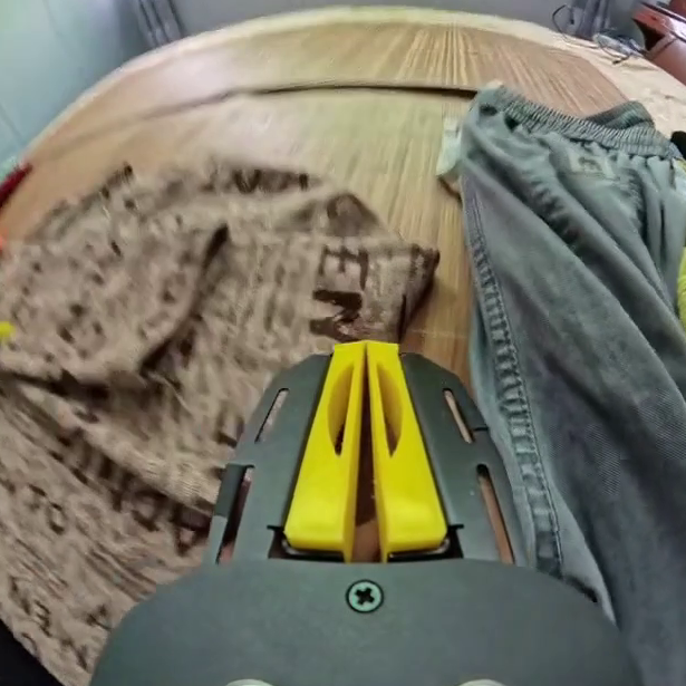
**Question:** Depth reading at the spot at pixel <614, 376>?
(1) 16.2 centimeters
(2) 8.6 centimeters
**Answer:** (2) 8.6 centimeters

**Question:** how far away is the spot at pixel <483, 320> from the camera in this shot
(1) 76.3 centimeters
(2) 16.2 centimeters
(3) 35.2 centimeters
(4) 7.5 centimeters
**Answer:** (2) 16.2 centimeters

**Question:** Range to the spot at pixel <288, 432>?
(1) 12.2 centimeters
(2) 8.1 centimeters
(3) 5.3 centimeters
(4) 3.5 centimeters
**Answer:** (2) 8.1 centimeters

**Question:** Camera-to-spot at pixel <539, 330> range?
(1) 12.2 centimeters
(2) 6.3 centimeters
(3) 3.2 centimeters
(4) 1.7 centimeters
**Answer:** (1) 12.2 centimeters

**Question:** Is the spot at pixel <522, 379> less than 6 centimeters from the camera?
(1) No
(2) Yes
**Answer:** (1) No

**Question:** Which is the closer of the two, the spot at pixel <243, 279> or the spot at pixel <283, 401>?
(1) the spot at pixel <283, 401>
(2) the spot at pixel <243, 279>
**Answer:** (1) the spot at pixel <283, 401>

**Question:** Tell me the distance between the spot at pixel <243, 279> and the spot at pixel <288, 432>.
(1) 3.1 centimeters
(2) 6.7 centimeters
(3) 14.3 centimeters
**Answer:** (3) 14.3 centimeters

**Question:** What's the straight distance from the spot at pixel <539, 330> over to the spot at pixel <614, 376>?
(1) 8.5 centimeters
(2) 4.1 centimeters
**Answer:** (2) 4.1 centimeters

